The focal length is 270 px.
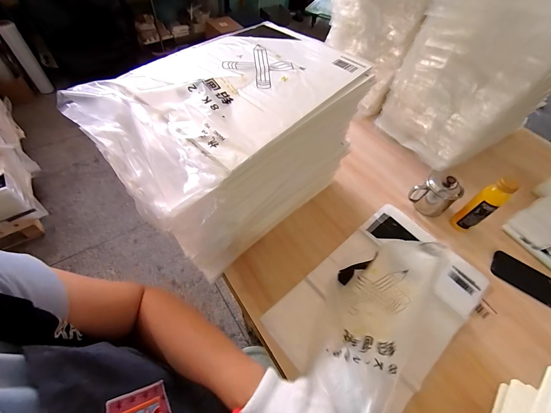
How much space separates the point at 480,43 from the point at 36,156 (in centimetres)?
235.4

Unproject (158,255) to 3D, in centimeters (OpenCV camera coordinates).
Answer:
(-61.6, 25.7, 140.4)

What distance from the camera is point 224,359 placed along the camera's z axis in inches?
11.62

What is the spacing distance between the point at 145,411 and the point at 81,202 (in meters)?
1.689

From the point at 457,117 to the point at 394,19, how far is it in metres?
0.311

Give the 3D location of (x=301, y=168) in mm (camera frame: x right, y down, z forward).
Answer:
(53, -78, 551)

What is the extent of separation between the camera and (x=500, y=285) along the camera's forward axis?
0.637m

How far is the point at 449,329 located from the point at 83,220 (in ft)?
5.275

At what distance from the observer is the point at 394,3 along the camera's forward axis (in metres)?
0.705

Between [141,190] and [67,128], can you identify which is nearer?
[141,190]

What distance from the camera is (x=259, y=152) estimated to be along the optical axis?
0.373m

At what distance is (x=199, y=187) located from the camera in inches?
12.71

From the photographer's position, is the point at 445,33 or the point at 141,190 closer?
the point at 141,190

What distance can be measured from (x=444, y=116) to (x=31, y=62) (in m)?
2.584

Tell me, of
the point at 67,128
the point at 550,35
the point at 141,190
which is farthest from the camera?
the point at 67,128

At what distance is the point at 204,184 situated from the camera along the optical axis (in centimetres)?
32.5

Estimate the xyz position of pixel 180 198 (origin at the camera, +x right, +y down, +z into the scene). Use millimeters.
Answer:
(-107, -9, 299)

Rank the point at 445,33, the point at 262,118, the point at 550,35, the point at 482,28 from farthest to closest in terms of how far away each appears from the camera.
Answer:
the point at 445,33 → the point at 482,28 → the point at 550,35 → the point at 262,118

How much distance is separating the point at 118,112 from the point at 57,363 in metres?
0.299

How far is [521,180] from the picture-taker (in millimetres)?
818

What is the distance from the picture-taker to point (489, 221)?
73.0cm

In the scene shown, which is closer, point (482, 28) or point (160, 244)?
point (482, 28)

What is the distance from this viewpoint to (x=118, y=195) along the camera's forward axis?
161.9 cm
